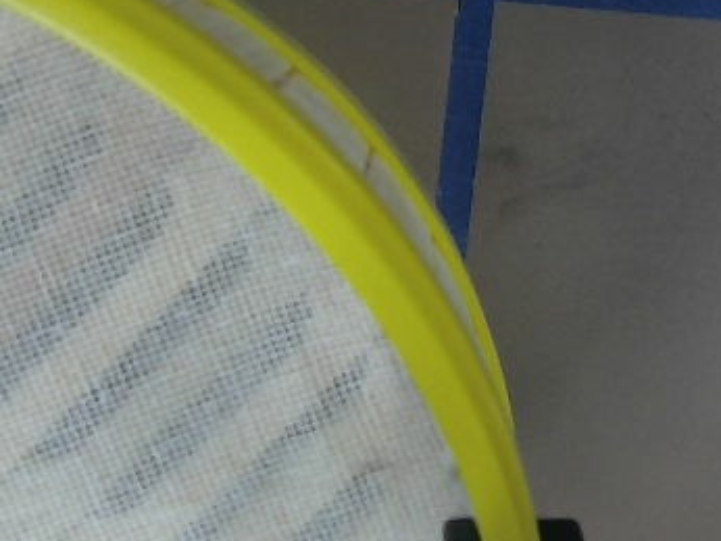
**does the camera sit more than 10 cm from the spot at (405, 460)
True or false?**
True.

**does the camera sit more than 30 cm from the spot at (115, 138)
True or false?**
False.

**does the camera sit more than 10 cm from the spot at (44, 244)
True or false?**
True.

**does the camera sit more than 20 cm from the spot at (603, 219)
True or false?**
True.

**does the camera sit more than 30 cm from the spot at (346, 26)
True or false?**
False.

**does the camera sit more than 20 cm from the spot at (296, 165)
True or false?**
False.

